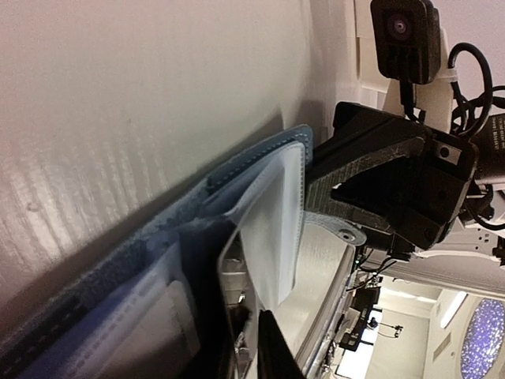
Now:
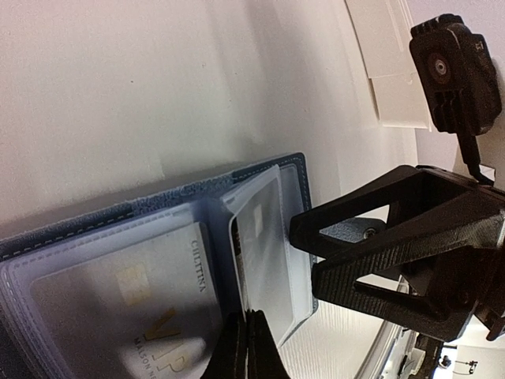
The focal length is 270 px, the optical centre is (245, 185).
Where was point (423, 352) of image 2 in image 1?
[358, 312]
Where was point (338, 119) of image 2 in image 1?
[333, 69]
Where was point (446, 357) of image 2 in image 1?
[373, 319]
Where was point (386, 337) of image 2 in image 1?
[333, 299]
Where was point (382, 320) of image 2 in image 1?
[331, 281]
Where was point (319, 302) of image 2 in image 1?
[295, 264]
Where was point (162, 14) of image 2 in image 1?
out of view
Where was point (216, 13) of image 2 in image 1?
out of view
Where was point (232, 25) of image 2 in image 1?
out of view
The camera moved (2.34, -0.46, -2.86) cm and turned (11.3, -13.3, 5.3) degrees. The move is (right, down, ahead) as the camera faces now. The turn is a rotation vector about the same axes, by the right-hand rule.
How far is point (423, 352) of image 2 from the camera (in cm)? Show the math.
Match in image 1: (358, 312)
Lens distortion: too large to triangulate
Depth by eye ≈ 61.9 cm
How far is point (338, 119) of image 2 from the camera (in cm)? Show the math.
Match in image 1: (333, 69)
Lens distortion: too large to triangulate
Depth by eye ≈ 19.7 cm
